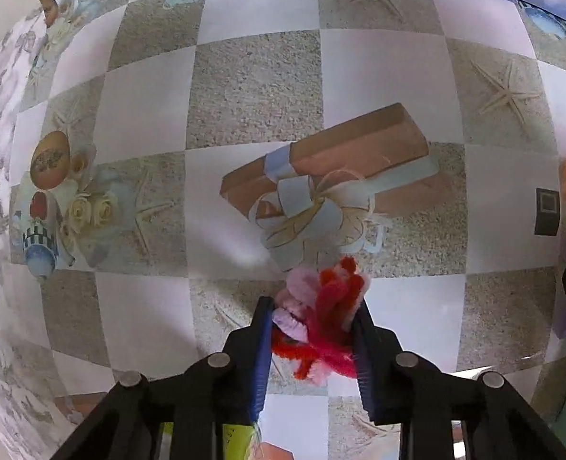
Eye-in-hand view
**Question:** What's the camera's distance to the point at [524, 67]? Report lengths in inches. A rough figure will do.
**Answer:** 4

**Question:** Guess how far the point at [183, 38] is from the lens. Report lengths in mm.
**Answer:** 134

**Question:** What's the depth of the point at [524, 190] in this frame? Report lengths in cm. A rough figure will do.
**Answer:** 11

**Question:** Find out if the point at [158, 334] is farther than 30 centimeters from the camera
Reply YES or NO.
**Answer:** NO

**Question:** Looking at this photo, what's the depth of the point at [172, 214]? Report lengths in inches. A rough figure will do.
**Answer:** 5

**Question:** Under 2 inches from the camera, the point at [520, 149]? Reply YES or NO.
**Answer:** NO

